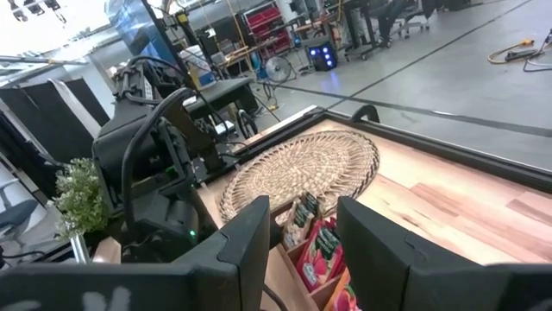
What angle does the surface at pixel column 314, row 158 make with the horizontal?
2°

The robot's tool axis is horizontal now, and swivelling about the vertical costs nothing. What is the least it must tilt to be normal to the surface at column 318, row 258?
50°

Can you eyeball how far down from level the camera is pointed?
25°

